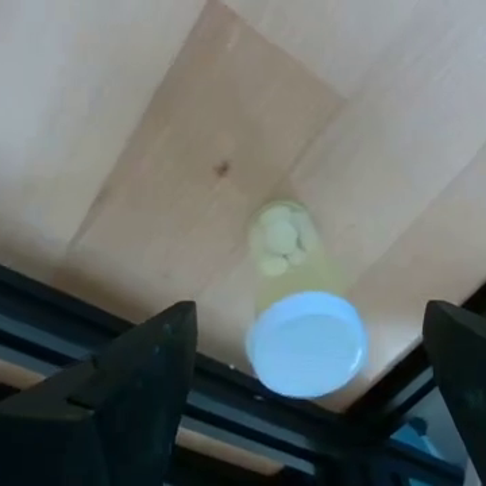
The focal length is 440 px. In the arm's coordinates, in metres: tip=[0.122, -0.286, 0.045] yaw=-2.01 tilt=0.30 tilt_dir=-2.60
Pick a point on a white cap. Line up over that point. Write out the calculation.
White cap: pixel (307, 339)
Going straight down, the gripper lands at: (304, 323)
Offset right in the image ≈ -0.003 m
Offset up in the image ≈ 0.004 m
Image right, in the arm's axes = (cos(yaw), sin(yaw)) = (cos(-2.01), sin(-2.01)) = (-0.425, -0.905)
Image up, in the arm's axes = (-sin(yaw), cos(yaw)) = (0.905, -0.425)
Move = offset right × image right + offset up × image up = -0.003 × (-0.425, -0.905) + 0.004 × (0.905, -0.425) = (0.005, 0.001) m
Target = tip + move = (0.122, -0.286) + (0.005, 0.001) = (0.127, -0.285) m
Length of the move = √(0.005² + 0.001²) = 0.005 m
Lined up already (within 0.02 m)? 0.005 < 0.02, so yes
